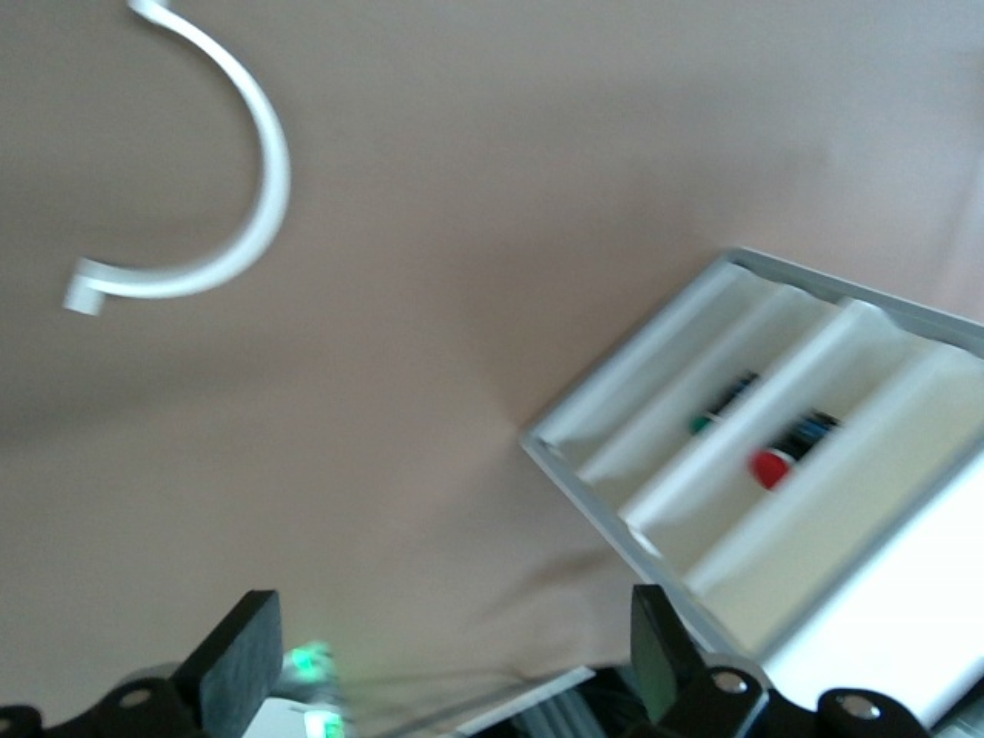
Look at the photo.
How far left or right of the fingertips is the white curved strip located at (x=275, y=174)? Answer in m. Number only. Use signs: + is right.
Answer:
-0.128
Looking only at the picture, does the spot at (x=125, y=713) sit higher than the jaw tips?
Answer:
no
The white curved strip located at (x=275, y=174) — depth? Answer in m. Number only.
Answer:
0.371
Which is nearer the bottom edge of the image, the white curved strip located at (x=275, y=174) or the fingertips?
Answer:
the fingertips
